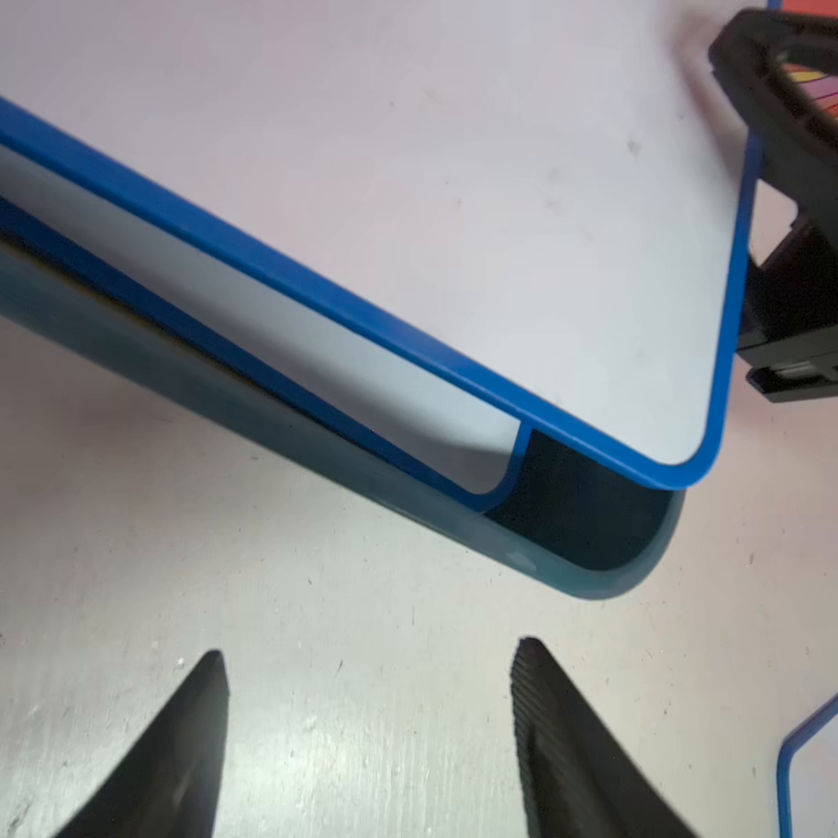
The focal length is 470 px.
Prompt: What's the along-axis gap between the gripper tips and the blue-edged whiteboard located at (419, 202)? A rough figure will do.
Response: around 0.04 m

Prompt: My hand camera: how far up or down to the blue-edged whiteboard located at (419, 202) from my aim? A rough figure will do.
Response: up: 0.08 m

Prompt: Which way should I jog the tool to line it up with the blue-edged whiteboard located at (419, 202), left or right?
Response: right

